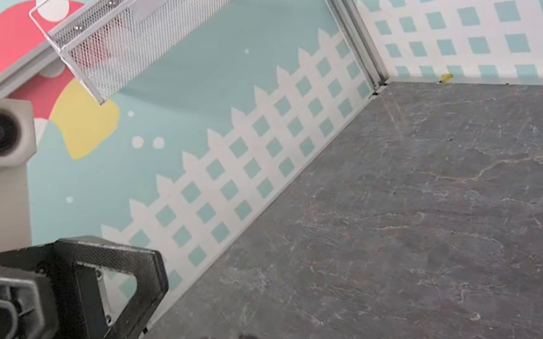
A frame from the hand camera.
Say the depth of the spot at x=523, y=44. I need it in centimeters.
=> The camera is 65.0cm from the spot at x=523, y=44.
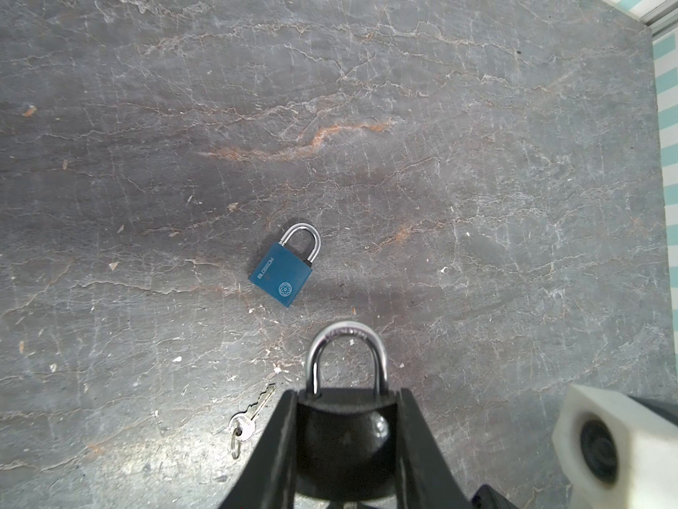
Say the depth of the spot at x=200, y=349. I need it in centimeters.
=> The camera is 21.4cm from the spot at x=200, y=349.
